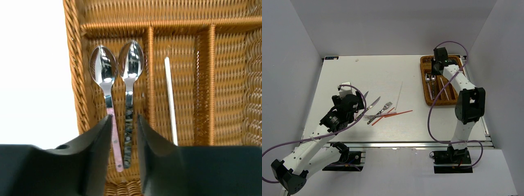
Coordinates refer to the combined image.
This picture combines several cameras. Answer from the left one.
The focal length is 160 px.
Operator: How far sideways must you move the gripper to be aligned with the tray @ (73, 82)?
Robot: Best guess: 6.7 centimetres left.
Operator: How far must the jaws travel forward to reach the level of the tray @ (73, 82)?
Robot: Something like 6.5 centimetres.
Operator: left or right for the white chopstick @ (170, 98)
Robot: Confirmed: right.
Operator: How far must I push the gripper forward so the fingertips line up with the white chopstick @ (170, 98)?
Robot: Looks like 9.1 centimetres.
